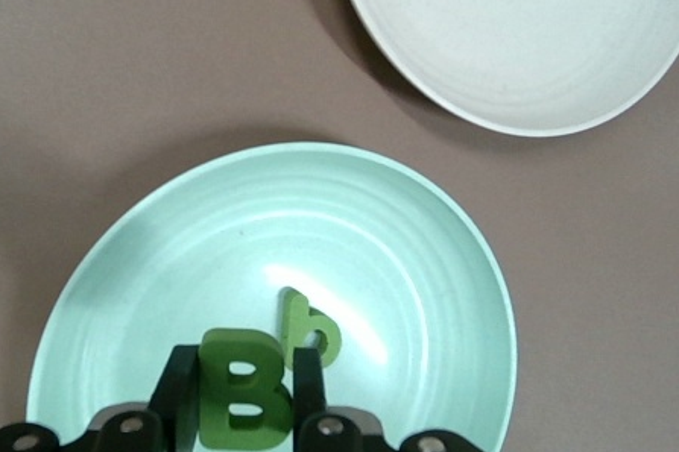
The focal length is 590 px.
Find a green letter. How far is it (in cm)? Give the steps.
Location: (225, 428)
Opposite edges: (246, 329), (246, 449)
Apparent size = 449 - 329 = 120 px
Real size ≈ 3.1 cm
Depth = focal length · real size / apparent size = 590 · 3.1 / 120 = 15.2 cm
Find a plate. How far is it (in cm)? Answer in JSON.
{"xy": [336, 223], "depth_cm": 24.5}
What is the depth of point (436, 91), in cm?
24.3
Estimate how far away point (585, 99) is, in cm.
27.2
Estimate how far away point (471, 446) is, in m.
0.11
